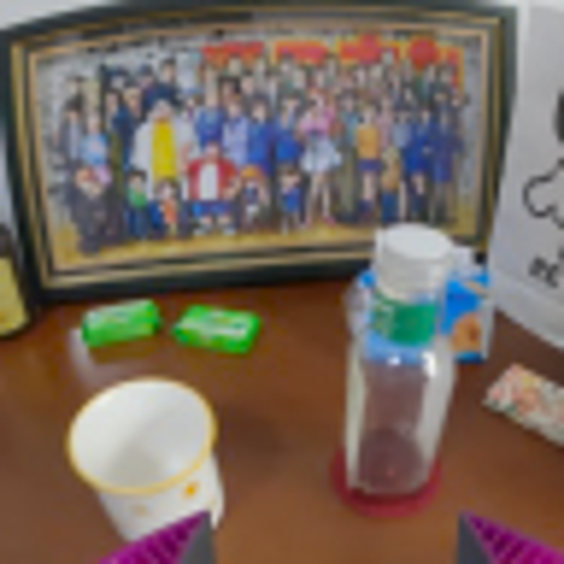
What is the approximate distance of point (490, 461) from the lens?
14.95 inches

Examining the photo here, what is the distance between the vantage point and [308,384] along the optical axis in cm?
47.1

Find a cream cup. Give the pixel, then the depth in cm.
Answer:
(143, 449), 35.9 cm

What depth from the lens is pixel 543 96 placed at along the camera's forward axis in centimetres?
42.7

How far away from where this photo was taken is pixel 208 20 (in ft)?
1.663

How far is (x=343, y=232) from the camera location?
604 millimetres

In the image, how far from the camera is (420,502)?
349mm

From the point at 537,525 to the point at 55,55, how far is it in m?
0.655

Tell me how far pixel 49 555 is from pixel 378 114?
544 mm

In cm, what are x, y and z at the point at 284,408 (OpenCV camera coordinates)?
(0.1, 11.1, 44.6)

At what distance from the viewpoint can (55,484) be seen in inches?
14.64

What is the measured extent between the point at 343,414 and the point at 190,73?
1.281 feet

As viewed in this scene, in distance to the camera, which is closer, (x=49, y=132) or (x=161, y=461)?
(x=161, y=461)

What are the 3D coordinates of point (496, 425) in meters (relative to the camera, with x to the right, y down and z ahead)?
(0.189, 0.126, 0.414)

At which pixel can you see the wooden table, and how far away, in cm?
(32, 555), 31.2 cm

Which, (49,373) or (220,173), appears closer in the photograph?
(49,373)

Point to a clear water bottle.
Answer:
(402, 378)

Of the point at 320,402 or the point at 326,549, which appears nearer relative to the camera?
the point at 326,549

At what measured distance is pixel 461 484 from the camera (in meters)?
0.363

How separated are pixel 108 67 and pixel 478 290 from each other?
1.508 feet
